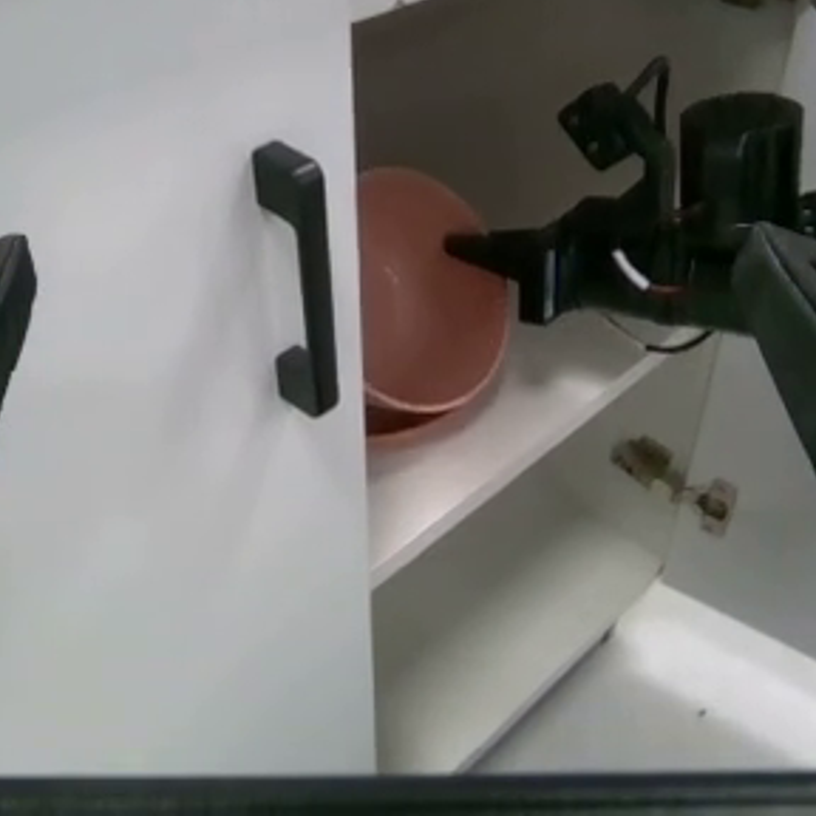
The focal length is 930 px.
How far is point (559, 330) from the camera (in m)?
0.657
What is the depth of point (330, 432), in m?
0.382
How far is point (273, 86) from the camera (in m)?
0.290
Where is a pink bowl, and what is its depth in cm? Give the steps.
Location: (432, 301)
Opposite edges: (430, 181), (439, 413)
Apparent size = √((439 - 430)² + (413 - 181)²) = 232 px
True size ≈ 14.8 cm
Distance = focal length × true size / apparent size = 930 × 14.8 / 232 = 59.3 cm
